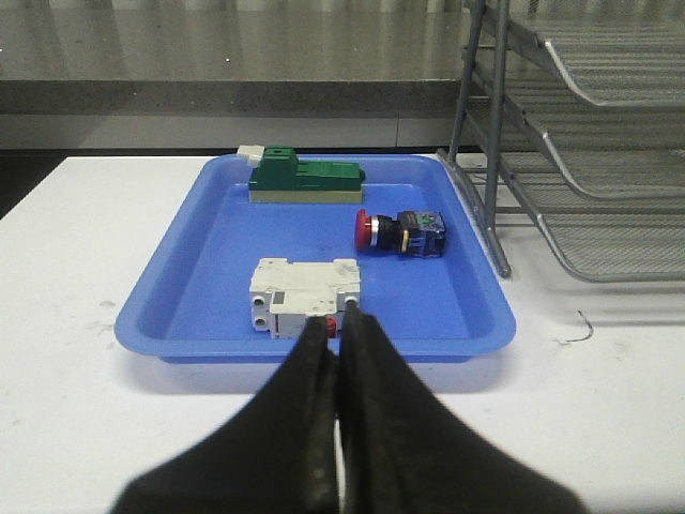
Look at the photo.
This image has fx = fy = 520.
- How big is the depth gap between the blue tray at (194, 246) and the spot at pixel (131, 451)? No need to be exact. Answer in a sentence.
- The additional distance from the camera to the blue tray at (194, 246), beyond the spot at pixel (131, 451), is 16 cm.
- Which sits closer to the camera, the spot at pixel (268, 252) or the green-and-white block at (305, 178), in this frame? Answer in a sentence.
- When the spot at pixel (268, 252) and the green-and-white block at (305, 178) are compared by distance to the camera, the closer is the spot at pixel (268, 252).
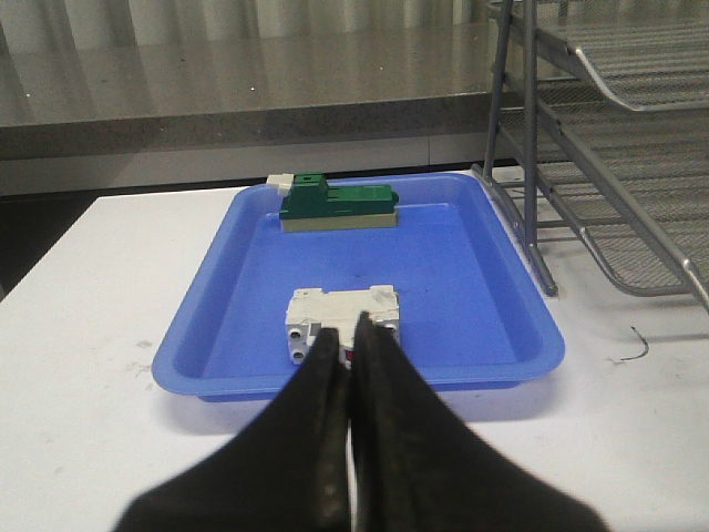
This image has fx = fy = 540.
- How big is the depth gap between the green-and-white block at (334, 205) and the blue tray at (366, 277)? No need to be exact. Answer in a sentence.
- The additional distance from the camera to the green-and-white block at (334, 205), beyond the blue tray at (366, 277), is 7 cm.
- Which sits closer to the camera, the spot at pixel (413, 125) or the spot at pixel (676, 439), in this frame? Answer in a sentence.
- When the spot at pixel (413, 125) and the spot at pixel (676, 439) are compared by distance to the camera, the closer is the spot at pixel (676, 439).
